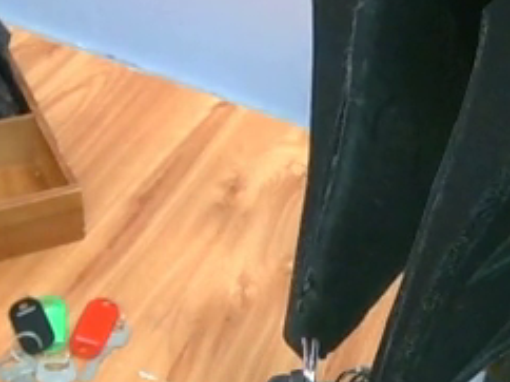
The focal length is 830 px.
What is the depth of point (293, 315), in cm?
17.4
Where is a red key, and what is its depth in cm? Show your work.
Location: (97, 321)
Edge pixels: (79, 358), (108, 301)
Size in the image = √((108 - 79)² + (358 - 301)²) = 64 px
True size ≈ 4.4 cm
Depth = focal length × true size / size in the image = 830 × 4.4 / 64 = 57.1 cm
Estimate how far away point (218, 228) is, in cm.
62.4
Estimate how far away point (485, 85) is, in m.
0.124
